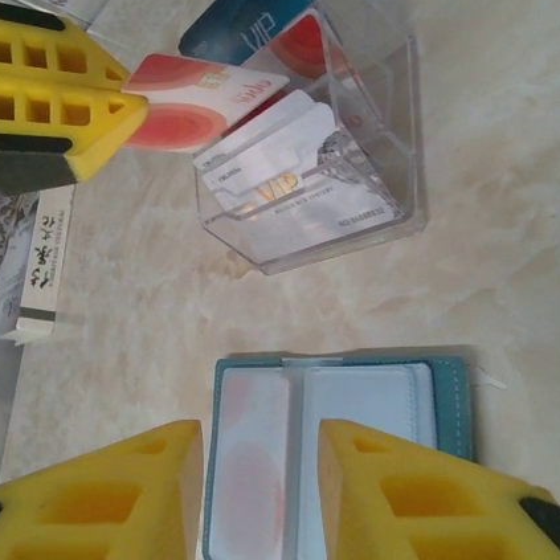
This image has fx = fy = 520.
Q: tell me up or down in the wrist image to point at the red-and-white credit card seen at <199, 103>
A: up
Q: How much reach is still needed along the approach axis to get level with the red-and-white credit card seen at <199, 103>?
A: 138 mm
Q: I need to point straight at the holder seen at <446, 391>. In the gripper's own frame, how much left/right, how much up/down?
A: right 64 mm; down 49 mm
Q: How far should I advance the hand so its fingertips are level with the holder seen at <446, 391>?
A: 70 mm
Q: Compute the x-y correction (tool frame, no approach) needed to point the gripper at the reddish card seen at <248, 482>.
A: left 5 mm; down 139 mm
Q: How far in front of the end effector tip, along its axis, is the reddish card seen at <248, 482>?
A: 108 mm
